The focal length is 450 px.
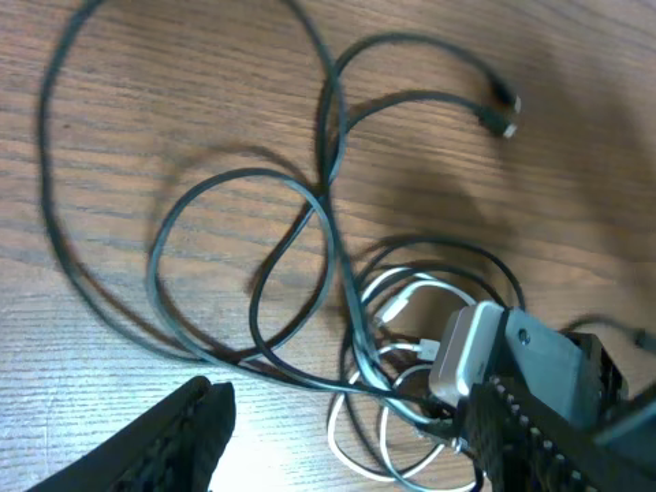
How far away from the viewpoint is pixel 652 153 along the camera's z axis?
36.3 cm

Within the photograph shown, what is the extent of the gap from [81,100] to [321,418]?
22.2 centimetres

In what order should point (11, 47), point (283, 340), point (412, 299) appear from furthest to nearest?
point (412, 299) > point (283, 340) > point (11, 47)

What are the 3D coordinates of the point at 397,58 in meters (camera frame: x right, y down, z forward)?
(0.043, -0.118, 0.275)

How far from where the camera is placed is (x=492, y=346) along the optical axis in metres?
0.166

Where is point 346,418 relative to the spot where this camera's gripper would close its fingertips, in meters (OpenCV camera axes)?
(0.008, 0.078, 0.191)

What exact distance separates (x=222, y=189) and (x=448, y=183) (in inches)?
5.85

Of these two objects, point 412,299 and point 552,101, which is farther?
point 552,101

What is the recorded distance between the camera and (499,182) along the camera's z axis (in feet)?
1.019

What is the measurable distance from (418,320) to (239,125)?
169mm

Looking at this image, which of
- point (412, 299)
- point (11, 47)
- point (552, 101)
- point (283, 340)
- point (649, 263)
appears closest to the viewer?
point (11, 47)

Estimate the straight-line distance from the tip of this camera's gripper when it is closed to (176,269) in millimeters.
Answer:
173

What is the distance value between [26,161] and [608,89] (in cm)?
39.5

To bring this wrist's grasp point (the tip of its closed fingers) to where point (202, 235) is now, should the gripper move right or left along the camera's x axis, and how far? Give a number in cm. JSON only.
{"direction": "left", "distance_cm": 7.2}

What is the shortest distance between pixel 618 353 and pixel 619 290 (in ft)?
0.184

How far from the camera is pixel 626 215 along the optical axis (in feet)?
1.174

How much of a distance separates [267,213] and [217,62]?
0.280 feet

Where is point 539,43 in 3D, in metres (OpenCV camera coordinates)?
(0.153, -0.147, 0.312)

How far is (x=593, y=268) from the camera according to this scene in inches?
13.79

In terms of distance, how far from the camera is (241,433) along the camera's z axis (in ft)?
0.865

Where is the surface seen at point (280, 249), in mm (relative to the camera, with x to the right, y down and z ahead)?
(-27, 2, 261)

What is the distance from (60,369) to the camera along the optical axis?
0.753 feet

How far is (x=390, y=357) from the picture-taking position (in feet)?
0.963

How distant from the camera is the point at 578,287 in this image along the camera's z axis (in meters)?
0.346

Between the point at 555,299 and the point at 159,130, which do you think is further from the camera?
the point at 555,299

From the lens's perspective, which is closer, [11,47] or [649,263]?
[11,47]

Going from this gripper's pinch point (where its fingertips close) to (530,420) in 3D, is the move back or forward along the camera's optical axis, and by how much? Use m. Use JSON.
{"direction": "back", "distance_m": 0.020}
